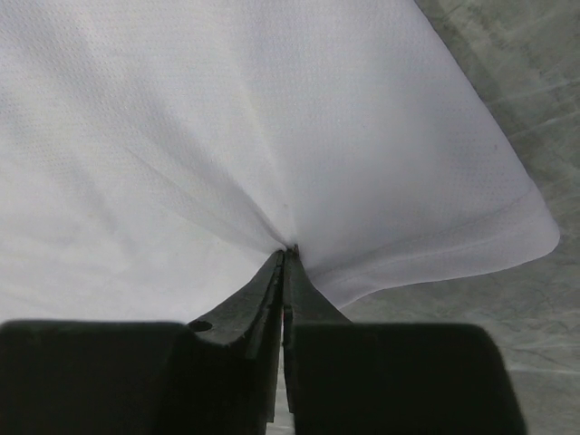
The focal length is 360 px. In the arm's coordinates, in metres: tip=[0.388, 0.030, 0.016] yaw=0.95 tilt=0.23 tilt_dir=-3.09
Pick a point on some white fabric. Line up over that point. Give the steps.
White fabric: pixel (186, 140)
Going straight down, the gripper lands at: (286, 253)
Offset right in the image: about -0.034 m
Offset up in the image: about 0.051 m
Image right, in the arm's axes = (cos(yaw), sin(yaw)) = (cos(0.95), sin(0.95)) = (0.582, 0.813)
Image up, in the arm's axes = (-sin(yaw), cos(yaw)) = (-0.813, 0.582)
Move = offset right * image right + offset up * image up = -0.034 * (0.582, 0.813) + 0.051 * (-0.813, 0.582) = (-0.061, 0.002) m
Target = tip + move = (0.388, 0.030) + (-0.061, 0.002) = (0.327, 0.032) m
Length of the move = sqrt((-0.061)^2 + 0.002^2) = 0.061 m
Already lined up (within 0.02 m)? 0.061 >= 0.02, so no
